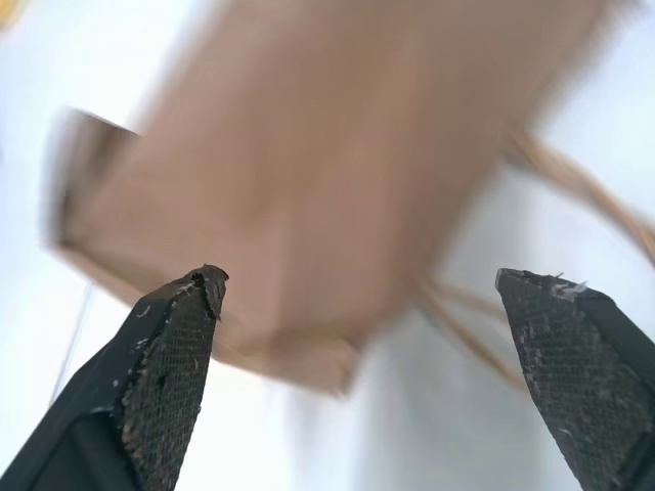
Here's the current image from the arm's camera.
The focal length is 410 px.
Of the spot at pixel [554, 177] and the spot at pixel [111, 375], the one nearer the lens is the spot at pixel [111, 375].
The 3D distance between the spot at pixel [554, 177] and the spot at pixel [608, 354] comes to 12.3 centimetres.
Relative to the camera, the spot at pixel [608, 354] sits at a depth of 6.3 centimetres.
The range from the camera to the spot at pixel [360, 433] is 16.9 centimetres.
